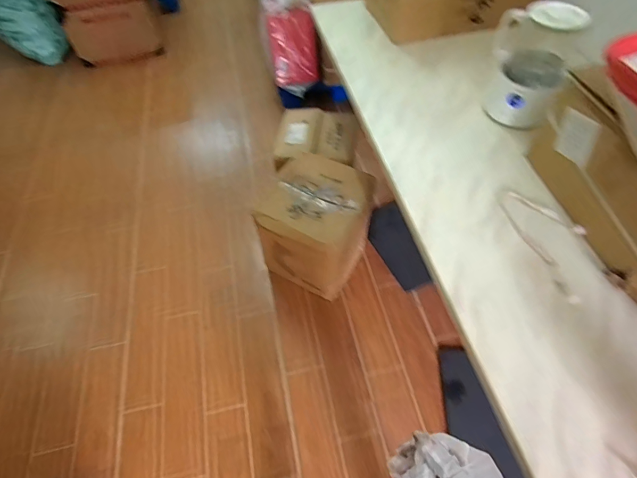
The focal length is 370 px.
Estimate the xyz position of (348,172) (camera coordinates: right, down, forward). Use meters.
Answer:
(0.111, -0.250, 1.387)

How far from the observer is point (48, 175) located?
2.072 m

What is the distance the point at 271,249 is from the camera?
141.8cm

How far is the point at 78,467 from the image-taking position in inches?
47.25

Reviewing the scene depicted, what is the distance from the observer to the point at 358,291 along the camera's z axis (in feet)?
5.094

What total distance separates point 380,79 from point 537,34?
431mm

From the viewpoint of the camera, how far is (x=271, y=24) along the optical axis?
6.585ft

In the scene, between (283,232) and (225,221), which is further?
(225,221)

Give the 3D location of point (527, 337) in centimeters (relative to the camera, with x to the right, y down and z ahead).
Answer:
(39.3, 18.5, 69.8)

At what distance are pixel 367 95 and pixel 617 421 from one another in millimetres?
965

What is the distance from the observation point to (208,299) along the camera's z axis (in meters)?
1.559

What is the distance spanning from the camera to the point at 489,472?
348 millimetres

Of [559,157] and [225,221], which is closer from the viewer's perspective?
[559,157]

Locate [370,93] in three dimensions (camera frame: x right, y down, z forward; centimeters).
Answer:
(15.8, -44.6, 113.5)

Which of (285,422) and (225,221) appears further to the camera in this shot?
(225,221)

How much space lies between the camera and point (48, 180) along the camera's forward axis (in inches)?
80.23

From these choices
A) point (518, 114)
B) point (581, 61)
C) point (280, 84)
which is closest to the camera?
point (518, 114)

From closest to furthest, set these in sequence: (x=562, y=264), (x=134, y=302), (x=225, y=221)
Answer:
(x=562, y=264) < (x=134, y=302) < (x=225, y=221)

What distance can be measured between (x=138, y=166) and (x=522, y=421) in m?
2.139

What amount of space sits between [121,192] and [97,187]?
0.484 feet

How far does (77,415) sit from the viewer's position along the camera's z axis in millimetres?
1299

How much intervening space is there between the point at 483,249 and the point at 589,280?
217mm

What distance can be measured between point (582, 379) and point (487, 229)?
1.069ft
